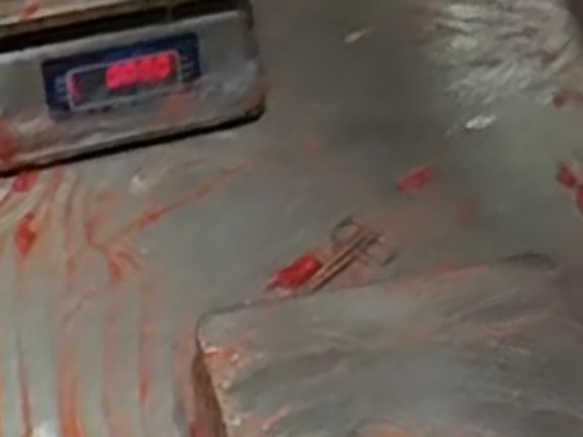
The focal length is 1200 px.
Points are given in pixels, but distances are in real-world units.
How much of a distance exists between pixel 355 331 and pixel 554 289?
4.83 inches

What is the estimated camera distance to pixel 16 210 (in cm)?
89.7

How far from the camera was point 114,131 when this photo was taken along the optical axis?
91.6cm

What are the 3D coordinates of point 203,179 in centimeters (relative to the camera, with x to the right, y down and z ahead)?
(-6.8, -3.0, 92.3)

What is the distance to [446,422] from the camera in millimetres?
659

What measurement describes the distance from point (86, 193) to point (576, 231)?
1.223ft

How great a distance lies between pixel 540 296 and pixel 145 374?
10.77 inches

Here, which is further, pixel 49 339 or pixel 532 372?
pixel 49 339

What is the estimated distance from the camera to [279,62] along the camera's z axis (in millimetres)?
975

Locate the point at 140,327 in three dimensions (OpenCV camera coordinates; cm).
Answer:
(-10.7, 7.7, 84.1)

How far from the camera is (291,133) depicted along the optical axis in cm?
97.2

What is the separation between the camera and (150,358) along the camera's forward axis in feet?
2.708

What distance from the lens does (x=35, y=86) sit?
879 millimetres

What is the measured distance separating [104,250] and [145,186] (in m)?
0.064

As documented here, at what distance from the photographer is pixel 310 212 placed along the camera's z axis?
0.943 m

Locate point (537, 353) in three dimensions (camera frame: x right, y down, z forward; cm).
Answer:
(13.9, 7.7, 69.0)

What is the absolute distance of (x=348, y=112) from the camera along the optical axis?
39.62 inches

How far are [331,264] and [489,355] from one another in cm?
21.9

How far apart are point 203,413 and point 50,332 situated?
178 mm

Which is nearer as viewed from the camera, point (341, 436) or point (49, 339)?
point (341, 436)
